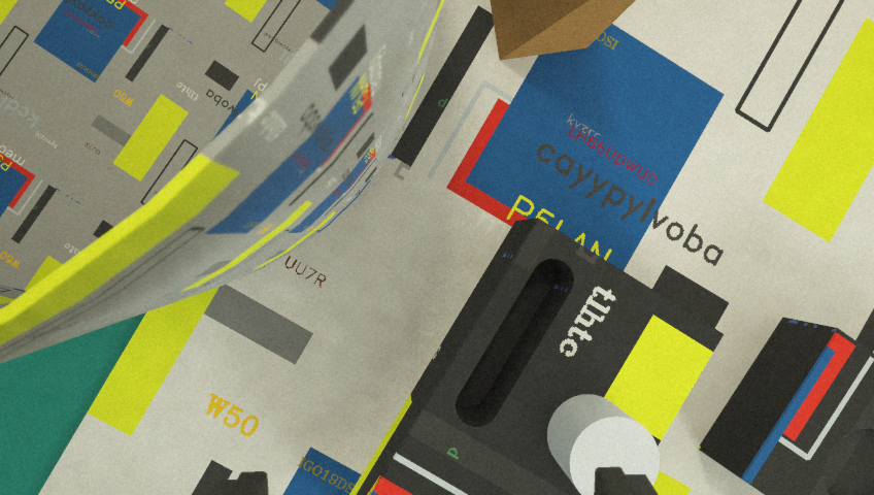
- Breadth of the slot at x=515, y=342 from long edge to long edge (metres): 0.013
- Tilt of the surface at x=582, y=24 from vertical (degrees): 0
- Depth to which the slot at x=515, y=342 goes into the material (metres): 0.021
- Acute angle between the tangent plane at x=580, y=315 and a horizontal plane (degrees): 0
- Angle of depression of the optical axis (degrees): 86
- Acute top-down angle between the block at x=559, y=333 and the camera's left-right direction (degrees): 59
